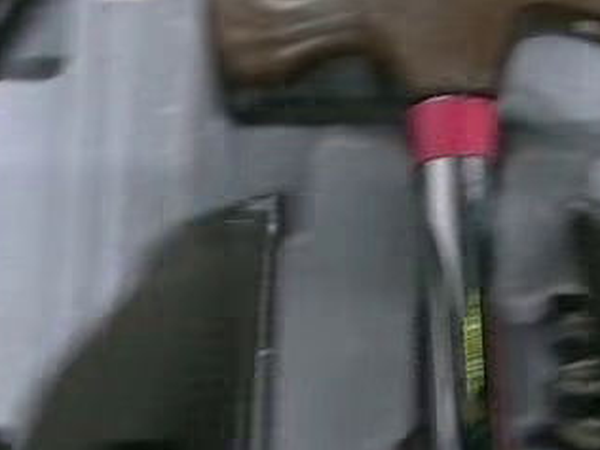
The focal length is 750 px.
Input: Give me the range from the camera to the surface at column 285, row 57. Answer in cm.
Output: About 11.3 centimetres
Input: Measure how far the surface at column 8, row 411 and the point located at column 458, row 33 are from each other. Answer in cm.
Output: About 8.7 centimetres
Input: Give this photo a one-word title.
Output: Blur
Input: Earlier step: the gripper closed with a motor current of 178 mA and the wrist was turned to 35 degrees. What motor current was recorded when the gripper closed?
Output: The motor current was 178 mA.
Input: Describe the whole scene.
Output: This is a blurry close-up of several objects against a grey background. A brown shape is at the top, with a pinkish-red band and shiny silver rods below it. A dark, curved shape is at the lower left, and there is a patch of yellow-green near the rods.
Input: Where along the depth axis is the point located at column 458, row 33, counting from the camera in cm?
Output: About 10.6 centimetres
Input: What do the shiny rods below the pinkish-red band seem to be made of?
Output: Metal, by the look of it
